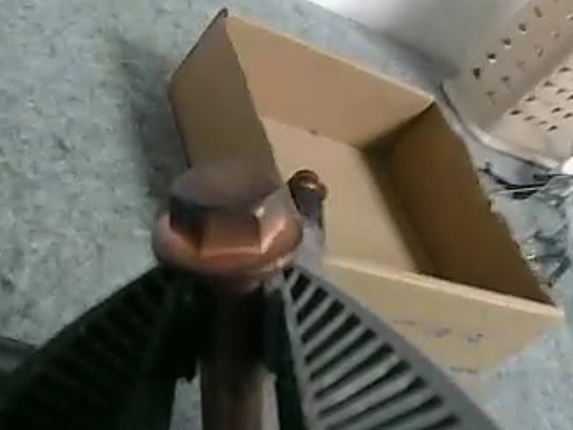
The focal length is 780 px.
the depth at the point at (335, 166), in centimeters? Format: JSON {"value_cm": 42.4}
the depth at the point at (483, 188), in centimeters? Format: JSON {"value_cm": 40.8}
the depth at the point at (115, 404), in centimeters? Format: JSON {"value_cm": 9.7}
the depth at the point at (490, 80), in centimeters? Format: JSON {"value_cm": 60.2}
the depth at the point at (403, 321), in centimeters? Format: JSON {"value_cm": 31.6}
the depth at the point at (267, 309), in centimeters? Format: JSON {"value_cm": 11.8}
